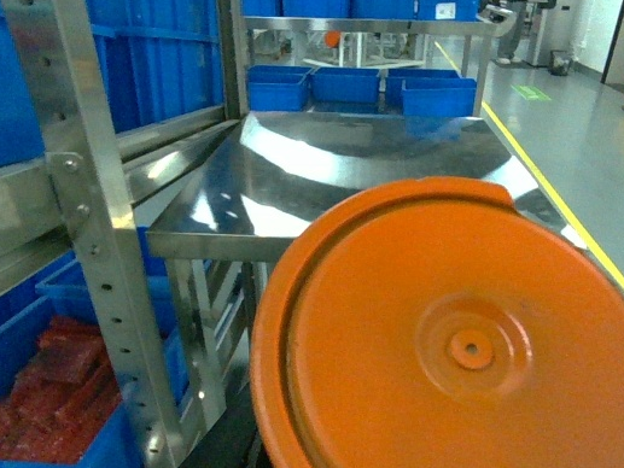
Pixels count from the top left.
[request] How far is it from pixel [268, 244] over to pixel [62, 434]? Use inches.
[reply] I'd say 19.9 in.
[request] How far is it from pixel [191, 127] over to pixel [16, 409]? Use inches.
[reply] I'd say 22.7 in.
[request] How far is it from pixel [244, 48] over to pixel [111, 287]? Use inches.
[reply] I'd say 26.8 in.
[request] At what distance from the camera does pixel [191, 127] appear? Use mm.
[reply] The depth is 932 mm.
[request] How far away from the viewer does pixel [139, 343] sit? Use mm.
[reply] Approximately 606 mm.
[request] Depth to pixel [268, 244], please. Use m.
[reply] 0.606 m or so.
